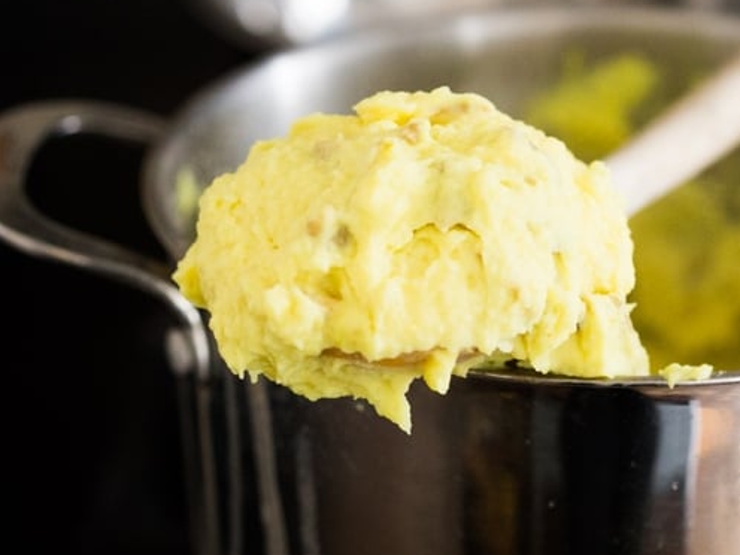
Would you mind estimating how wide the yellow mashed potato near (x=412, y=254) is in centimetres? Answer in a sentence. The real width of the yellow mashed potato near (x=412, y=254) is roughly 10 centimetres.
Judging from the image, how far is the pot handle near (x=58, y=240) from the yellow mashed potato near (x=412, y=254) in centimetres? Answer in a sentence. Measured point to point, the pot handle near (x=58, y=240) and the yellow mashed potato near (x=412, y=254) are 12 centimetres apart.
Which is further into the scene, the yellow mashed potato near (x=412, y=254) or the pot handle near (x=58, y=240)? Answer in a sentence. As for the yellow mashed potato near (x=412, y=254) and the pot handle near (x=58, y=240), the farther away is the pot handle.
